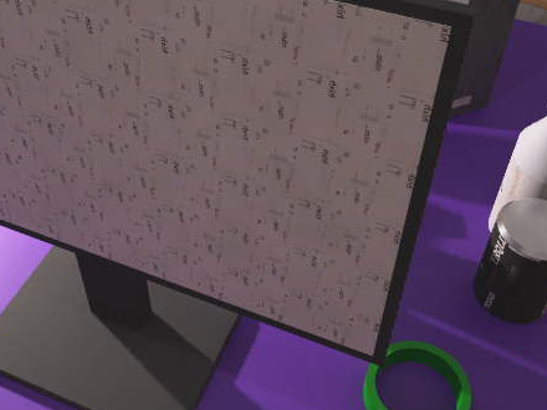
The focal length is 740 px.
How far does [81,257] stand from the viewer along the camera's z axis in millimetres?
659

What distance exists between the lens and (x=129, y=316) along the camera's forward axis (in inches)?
27.64

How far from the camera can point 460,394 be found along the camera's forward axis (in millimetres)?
677

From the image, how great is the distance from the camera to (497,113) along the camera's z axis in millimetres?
954

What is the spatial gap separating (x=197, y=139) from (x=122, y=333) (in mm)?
311

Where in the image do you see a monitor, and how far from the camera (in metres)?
(141, 133), 0.486 metres

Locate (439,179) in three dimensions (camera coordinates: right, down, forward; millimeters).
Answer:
(193, -30, 875)

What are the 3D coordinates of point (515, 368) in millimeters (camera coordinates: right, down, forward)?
(225, 152, 715)

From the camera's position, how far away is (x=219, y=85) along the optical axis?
1.402 ft

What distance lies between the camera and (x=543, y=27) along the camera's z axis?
1.081 meters

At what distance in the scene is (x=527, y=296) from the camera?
2.322ft

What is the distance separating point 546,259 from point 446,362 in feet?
0.419

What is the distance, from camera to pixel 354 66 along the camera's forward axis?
0.382m

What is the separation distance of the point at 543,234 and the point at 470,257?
0.127 metres

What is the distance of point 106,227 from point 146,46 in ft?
0.669

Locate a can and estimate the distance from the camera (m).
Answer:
[526,260], 0.673 m
